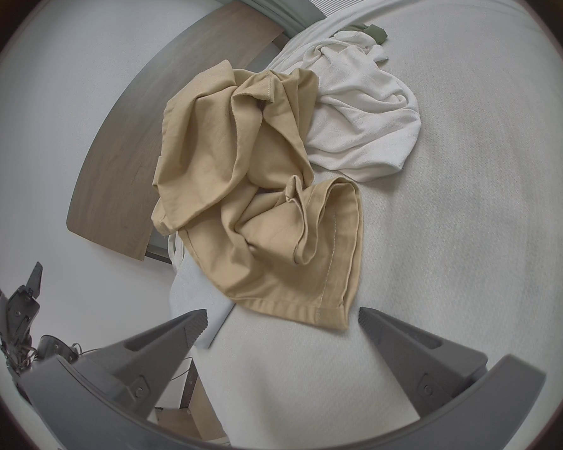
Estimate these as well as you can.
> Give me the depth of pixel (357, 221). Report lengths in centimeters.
10.0 centimetres
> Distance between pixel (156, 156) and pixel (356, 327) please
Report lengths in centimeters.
76.3 centimetres
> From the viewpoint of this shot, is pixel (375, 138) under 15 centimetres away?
Yes
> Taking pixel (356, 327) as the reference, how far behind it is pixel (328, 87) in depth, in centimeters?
4.2 centimetres
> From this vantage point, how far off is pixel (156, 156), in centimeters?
51.7 centimetres
